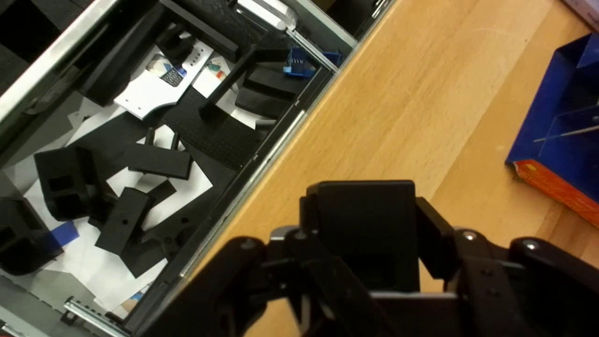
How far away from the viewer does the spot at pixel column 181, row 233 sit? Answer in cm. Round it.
Approximately 44 cm.
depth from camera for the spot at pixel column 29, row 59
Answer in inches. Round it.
It's about 24 in away.
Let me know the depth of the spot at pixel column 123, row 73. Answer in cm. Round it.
Depth: 44 cm.
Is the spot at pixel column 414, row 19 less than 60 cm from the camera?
yes
